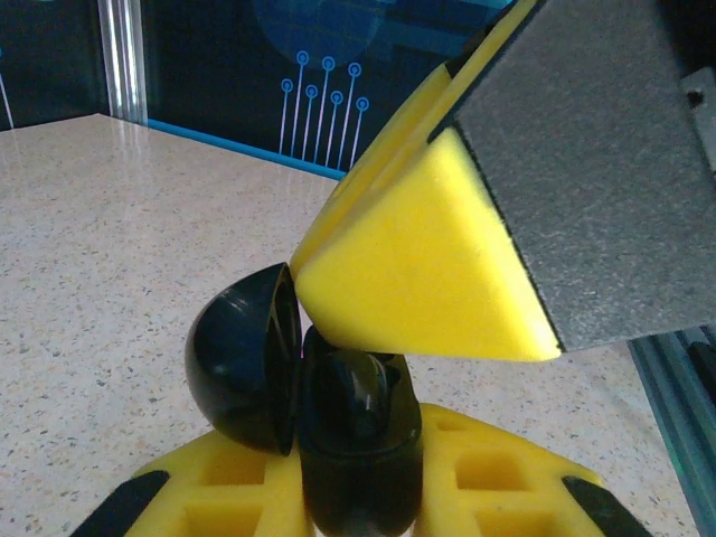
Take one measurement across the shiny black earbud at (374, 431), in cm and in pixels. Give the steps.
Real span ≈ 1.9 cm
Endpoints: (297, 431), (421, 431)
Span in the image = 421 − 297 = 124 px
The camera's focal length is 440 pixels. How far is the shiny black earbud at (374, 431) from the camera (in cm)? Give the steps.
Distance from the camera = focal length × real span / span in the image = 440 × 1.9 / 124 = 6.7 cm
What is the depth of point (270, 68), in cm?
59.3
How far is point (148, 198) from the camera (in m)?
0.431
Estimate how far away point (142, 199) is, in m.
0.429
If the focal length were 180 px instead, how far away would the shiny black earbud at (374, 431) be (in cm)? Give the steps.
Distance from the camera = focal length × real span / span in the image = 180 × 1.9 / 124 = 2.8 cm
